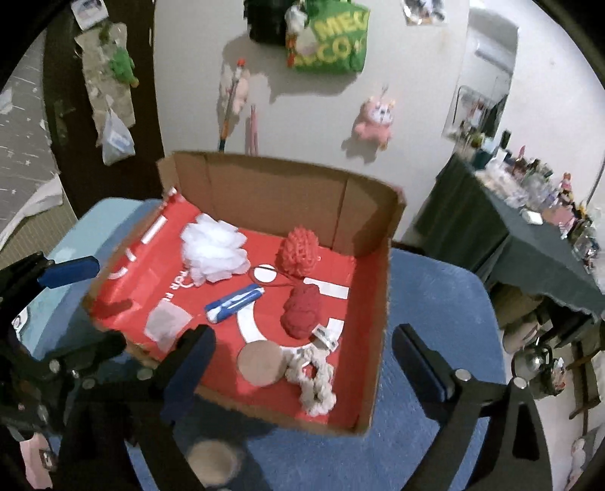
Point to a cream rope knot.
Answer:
(311, 382)

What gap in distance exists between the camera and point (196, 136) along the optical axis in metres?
1.202

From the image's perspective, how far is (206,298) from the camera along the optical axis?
288 millimetres

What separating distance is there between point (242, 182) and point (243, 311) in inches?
7.21

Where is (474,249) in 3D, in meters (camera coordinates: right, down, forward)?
(0.593, -0.045, 0.644)

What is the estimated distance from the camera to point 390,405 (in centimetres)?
21.8

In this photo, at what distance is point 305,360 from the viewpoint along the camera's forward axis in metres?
0.235

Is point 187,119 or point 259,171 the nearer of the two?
point 259,171

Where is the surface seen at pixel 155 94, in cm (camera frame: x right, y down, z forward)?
(-97.4, -110.4, 98.5)

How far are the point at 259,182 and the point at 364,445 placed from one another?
0.359m

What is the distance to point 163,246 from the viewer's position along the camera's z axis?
0.319 meters

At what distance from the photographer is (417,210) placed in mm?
1211

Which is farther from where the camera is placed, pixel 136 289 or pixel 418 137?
pixel 418 137

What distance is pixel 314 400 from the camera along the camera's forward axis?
0.668 feet

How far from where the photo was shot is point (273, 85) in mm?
909

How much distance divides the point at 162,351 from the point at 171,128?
1.562m

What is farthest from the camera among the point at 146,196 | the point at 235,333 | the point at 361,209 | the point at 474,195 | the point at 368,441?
the point at 146,196

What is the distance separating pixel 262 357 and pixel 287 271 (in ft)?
0.430
